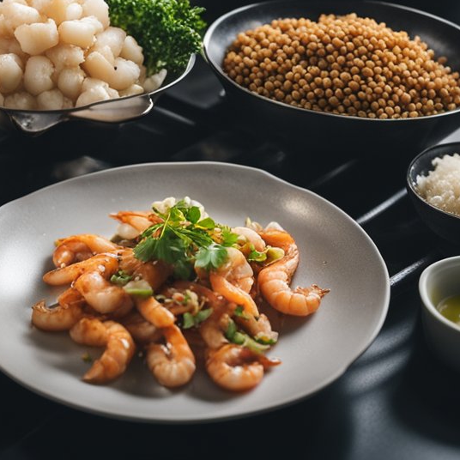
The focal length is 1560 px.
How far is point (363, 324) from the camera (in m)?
0.902
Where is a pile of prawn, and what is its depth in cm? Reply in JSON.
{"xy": [171, 304], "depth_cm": 90.8}
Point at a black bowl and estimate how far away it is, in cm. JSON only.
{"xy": [354, 126], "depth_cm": 104.4}
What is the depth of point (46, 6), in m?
1.063
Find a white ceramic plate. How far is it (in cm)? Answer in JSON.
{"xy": [227, 203], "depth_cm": 100.8}
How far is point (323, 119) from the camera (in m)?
1.048
